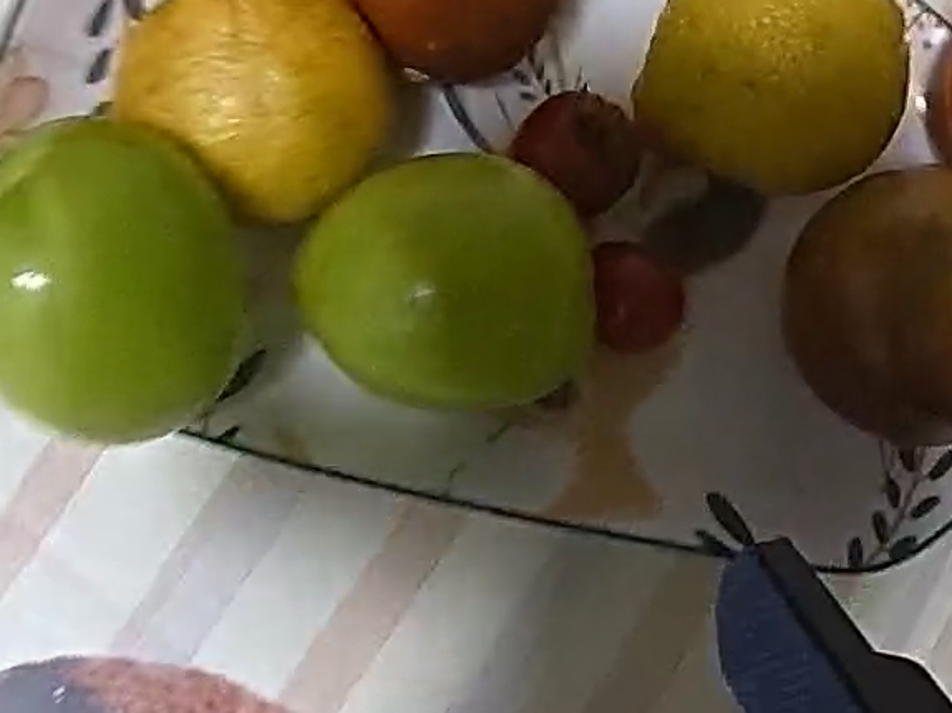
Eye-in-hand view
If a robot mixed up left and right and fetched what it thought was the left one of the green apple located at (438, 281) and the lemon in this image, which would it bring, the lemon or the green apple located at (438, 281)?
The lemon.

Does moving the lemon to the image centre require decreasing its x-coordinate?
Yes.

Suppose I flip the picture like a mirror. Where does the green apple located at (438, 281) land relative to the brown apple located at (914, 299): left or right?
Right.

